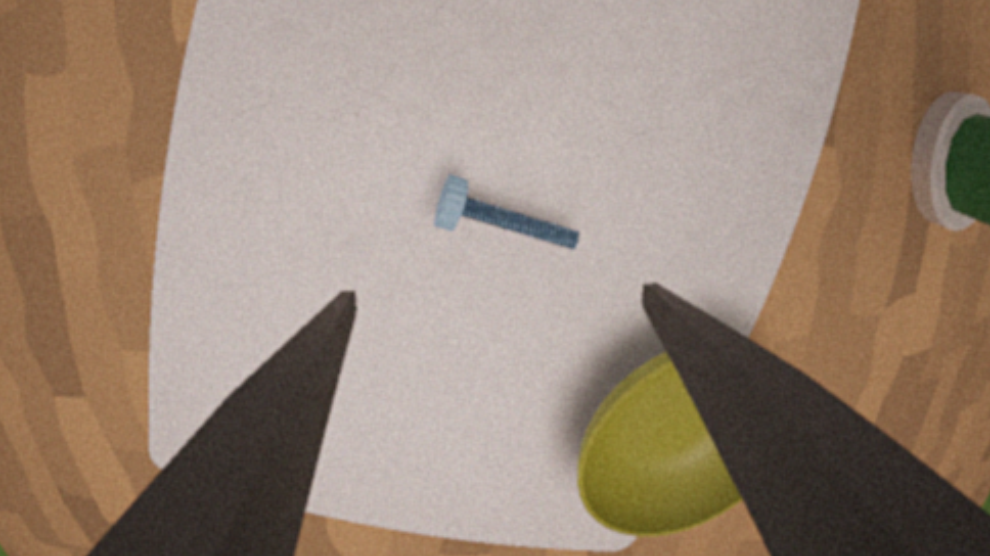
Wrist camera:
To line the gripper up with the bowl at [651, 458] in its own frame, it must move 17.5 centimetres down.
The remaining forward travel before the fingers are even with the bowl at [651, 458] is 13.7 centimetres.
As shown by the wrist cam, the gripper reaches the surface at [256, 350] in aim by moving down.
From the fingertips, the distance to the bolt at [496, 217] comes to 12.1 centimetres.
